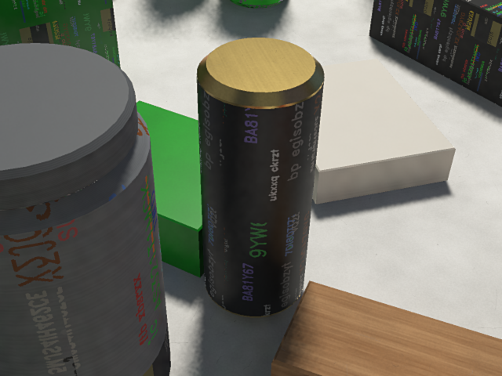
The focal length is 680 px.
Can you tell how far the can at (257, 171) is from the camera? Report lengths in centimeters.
28.1 cm
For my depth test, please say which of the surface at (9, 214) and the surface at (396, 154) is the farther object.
the surface at (396, 154)
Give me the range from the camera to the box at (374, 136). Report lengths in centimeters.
42.6 cm
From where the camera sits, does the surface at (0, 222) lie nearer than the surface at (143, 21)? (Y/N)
Y
